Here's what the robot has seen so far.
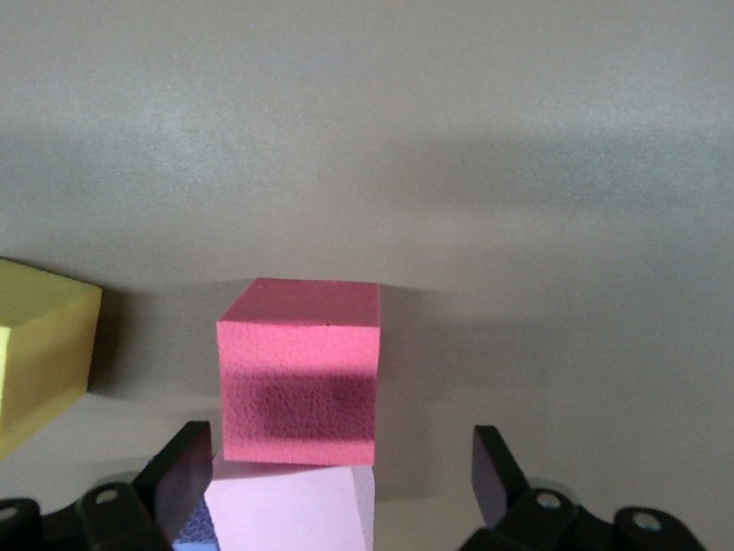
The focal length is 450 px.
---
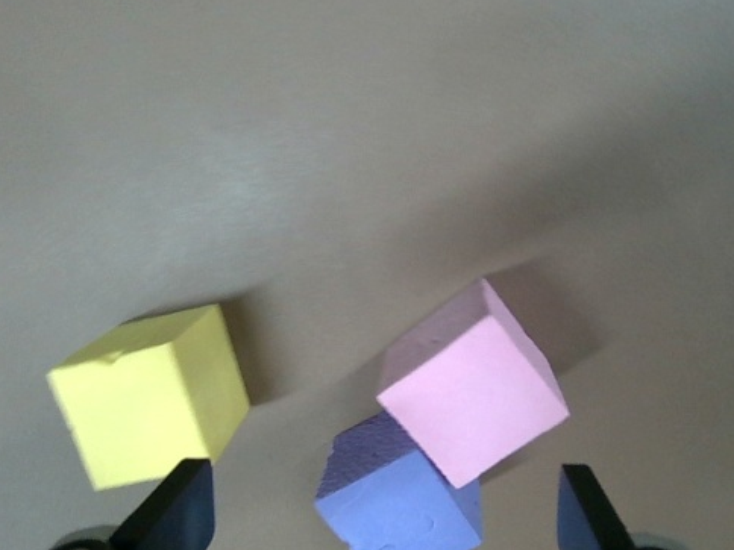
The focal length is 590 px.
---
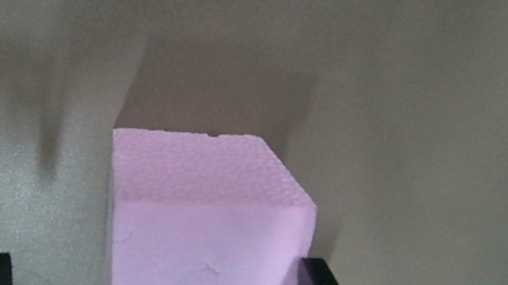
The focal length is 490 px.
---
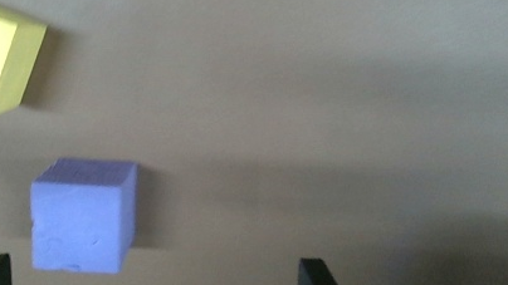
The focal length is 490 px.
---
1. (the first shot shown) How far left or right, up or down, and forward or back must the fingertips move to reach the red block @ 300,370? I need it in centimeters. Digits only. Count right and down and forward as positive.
-2, -3, 1
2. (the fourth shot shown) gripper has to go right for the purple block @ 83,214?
No
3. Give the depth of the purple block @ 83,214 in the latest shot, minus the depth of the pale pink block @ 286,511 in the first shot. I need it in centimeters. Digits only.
13
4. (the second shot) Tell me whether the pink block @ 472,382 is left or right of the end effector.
right
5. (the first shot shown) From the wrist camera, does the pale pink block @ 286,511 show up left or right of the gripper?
left
